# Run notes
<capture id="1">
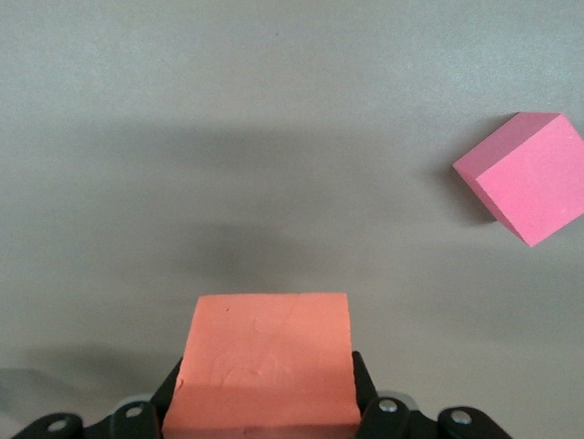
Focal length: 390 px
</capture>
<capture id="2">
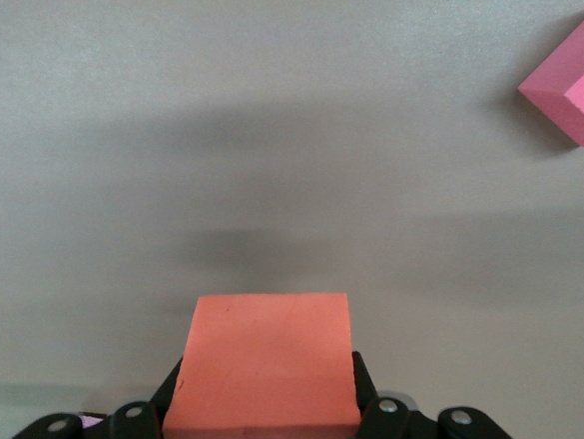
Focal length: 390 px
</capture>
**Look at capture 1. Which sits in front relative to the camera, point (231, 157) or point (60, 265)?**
point (231, 157)

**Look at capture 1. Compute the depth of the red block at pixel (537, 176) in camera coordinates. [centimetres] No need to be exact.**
23

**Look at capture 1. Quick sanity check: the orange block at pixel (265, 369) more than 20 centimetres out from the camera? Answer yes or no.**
No

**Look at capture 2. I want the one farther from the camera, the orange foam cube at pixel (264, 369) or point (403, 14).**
point (403, 14)

